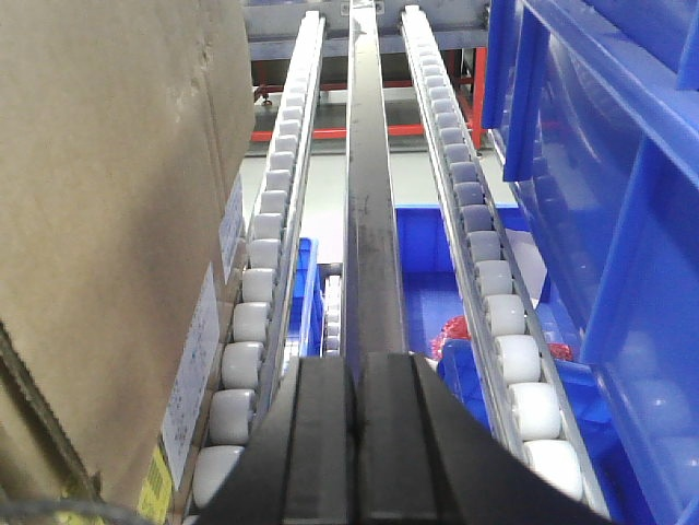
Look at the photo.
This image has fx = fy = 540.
Q1. Which has the larger depth value, the point at (156, 420) or the dark flat bar at (371, 219)?
A1. the dark flat bar at (371, 219)

Q2. Which has the larger depth value, the point at (200, 221) or the point at (39, 212)?
A2. the point at (200, 221)

Q3. Which has the larger depth value, the point at (24, 481) or the point at (644, 172)?
A3. the point at (644, 172)

Q4. How far is the point at (189, 74) from me, looking through this camera?
A4. 24.9 cm

Q5. How far off is the point at (202, 143) from whoever took this picture?
A5. 26.7 cm

Q6. What's the distance between the point at (644, 172) and the dark flat bar at (371, 219)?
A6. 19.0 cm

Q7. How far is the point at (156, 420) located from the point at (39, 212)?
A7. 11.8 cm

